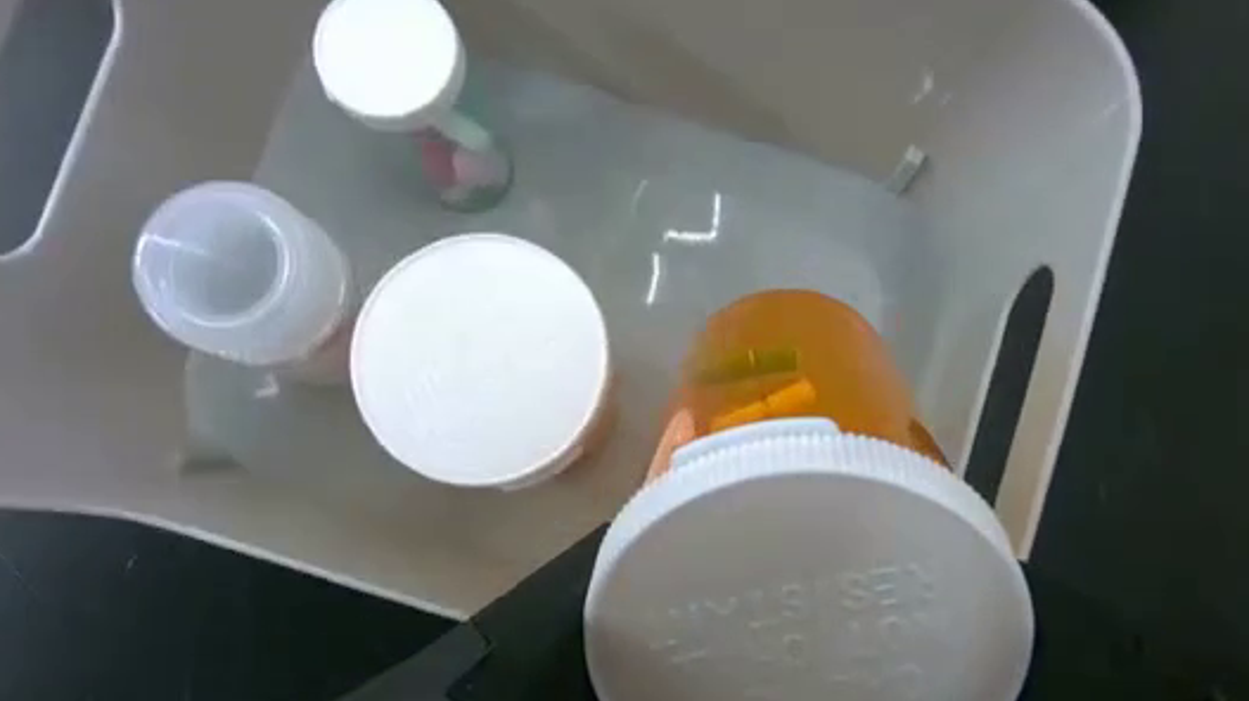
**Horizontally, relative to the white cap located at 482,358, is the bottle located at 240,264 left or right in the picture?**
left

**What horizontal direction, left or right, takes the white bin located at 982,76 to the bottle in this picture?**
left

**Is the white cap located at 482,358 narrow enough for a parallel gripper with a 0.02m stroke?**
no

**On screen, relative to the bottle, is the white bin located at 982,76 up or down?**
up

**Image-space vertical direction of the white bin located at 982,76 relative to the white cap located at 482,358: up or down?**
up

